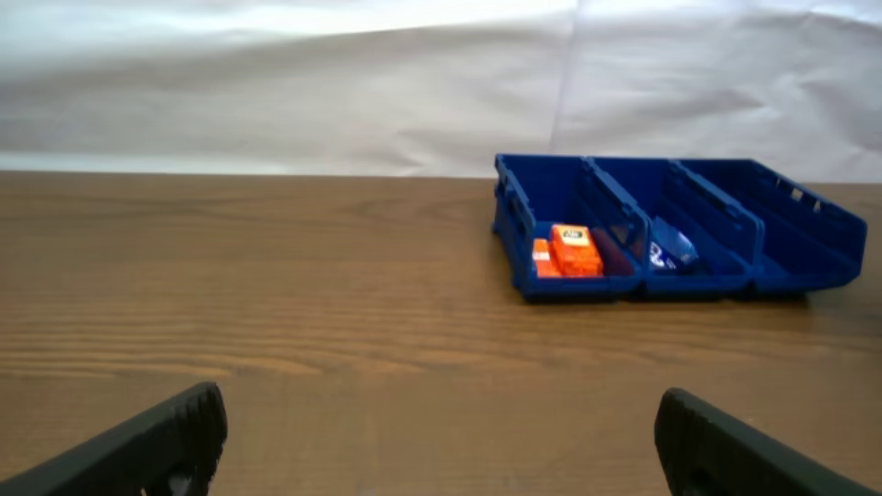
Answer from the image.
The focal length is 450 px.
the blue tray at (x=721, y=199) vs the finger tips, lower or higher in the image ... higher
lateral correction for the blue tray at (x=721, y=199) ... right
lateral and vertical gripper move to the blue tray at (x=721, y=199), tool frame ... right 0.24 m; down 0.07 m
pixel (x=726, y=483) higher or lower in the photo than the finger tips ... lower
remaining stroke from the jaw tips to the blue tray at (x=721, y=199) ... 0.33 m
